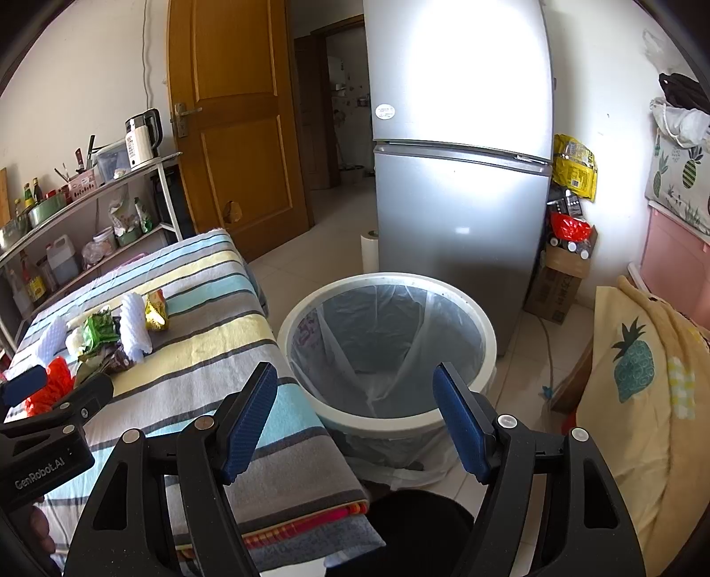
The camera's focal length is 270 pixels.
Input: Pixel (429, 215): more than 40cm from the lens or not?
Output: Yes.
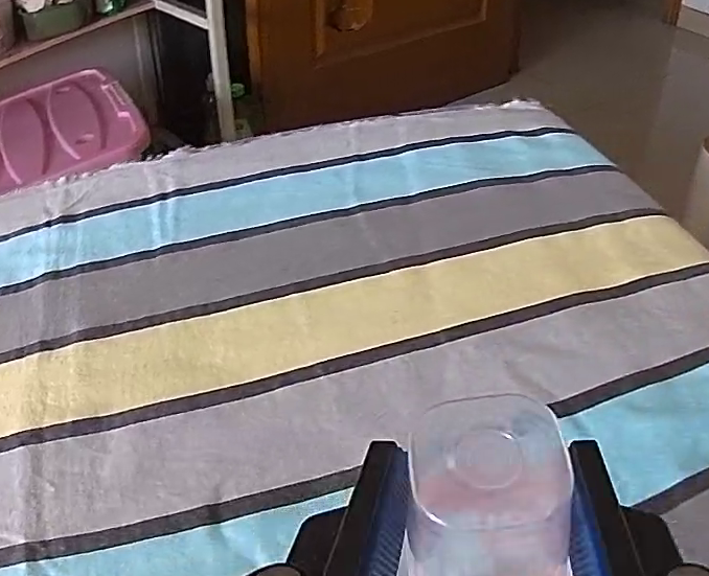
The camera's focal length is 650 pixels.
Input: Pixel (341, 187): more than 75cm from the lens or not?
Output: No.
